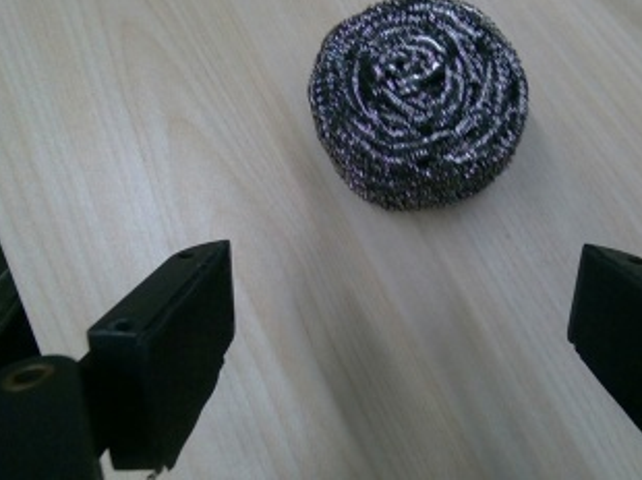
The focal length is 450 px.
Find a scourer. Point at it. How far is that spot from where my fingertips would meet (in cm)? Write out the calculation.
Where the fingertips would meet: at (393, 257), depth ≈ 11.2 cm
Scourer: at (419, 98), depth ≈ 11.4 cm
Forward = object depth − fingertip depth = 11.4 − 11.2 = 0.2 cm
Right of the fingertips ≈ 0.7 cm
Down from the fingertips ≈ -4.0 cm
Distance = √(forward² + right² + down²) = √(0.2² + 0.7² + (-4.0)²) = 4.1 cm
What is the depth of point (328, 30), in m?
0.16
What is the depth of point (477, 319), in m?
0.14
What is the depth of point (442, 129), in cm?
11.3
